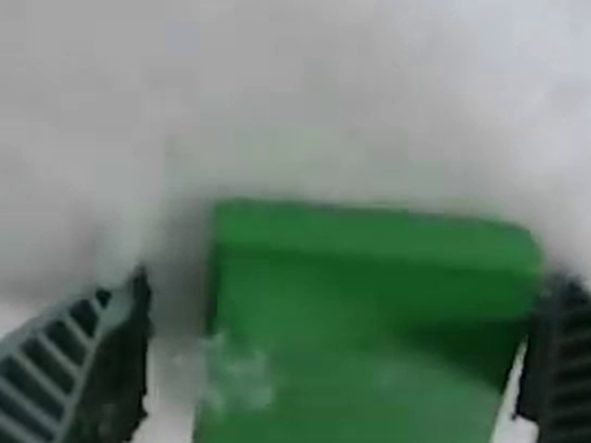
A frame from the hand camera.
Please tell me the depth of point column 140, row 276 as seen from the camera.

11.2 cm.

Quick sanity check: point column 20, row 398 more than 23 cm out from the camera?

No.

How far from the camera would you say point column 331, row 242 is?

10.6 cm.

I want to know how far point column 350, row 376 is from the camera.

11.4 cm.

